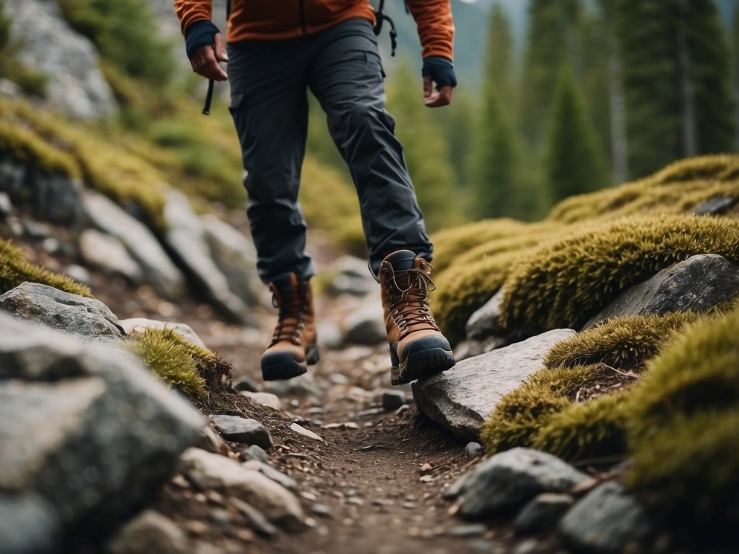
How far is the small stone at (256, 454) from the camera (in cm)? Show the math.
Edge pixels: (241, 452), (268, 456)
Real span: about 11.0 cm
Span in the image = sqrt((268 - 241)^2 + (456 - 452)^2) = 27 px
Focal length: about 580 px
Distance from the camera = focal length * real span / span in the image = 580 * 11.0 / 27 = 236.3 cm
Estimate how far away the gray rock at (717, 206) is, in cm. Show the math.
Edge pixels: (693, 208), (736, 202)
Real span: about 31.5 cm
Span in the image = sqrt((736 - 693)^2 + (208 - 202)^2) = 43 px
Distance from the camera = focal length * real span / span in the image = 580 * 31.5 / 43 = 424.9 cm
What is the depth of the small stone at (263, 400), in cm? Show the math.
Edge pixels: (239, 393), (281, 404)
Real span: about 26.0 cm
Span in the image = sqrt((281 - 239)^2 + (404 - 393)^2) = 43 px
Distance from the camera = focal length * real span / span in the image = 580 * 26.0 / 43 = 350.7 cm
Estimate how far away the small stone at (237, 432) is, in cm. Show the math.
Edge pixels: (211, 420), (271, 436)
Real span: about 26.3 cm
Span in the image = sqrt((271 - 211)^2 + (436 - 420)^2) = 62 px
Distance from the camera = focal length * real span / span in the image = 580 * 26.3 / 62 = 246.0 cm
